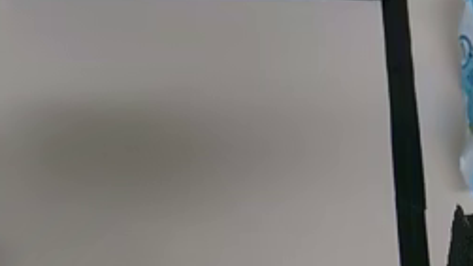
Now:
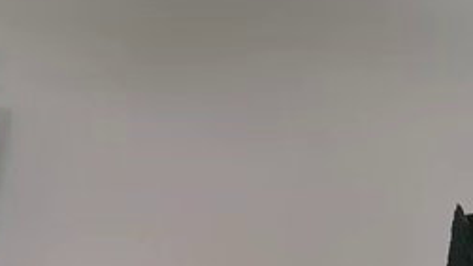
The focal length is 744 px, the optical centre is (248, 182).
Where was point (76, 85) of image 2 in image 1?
out of view
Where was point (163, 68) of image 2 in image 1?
[50, 195]
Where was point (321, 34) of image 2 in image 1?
[168, 134]
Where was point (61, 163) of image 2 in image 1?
out of view
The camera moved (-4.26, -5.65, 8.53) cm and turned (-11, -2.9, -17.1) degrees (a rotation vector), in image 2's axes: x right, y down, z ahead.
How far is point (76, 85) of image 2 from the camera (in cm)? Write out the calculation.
In image 1: out of view, so can't triangulate
Estimated depth ≈ 38.2 cm
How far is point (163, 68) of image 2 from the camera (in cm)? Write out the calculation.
In image 1: (50, 195)
Lens distortion: small
With the camera's turn undone = (50, 195) rotated by (11, 2.9, 17.1) degrees = (112, -1)
Parallax in y = -1 - 68 = -69 px
Pixels from centre = -1 - 182 = -183 px
Depth = (focal length * move down - pixels from centre * move ahead) / parallax = (744 * (-5.65) - (-183) * 8.53) / (-69) = (-4203.6 - (-1560.99)) / (-69) = -2642.61 / (-69) = 38.3 cm
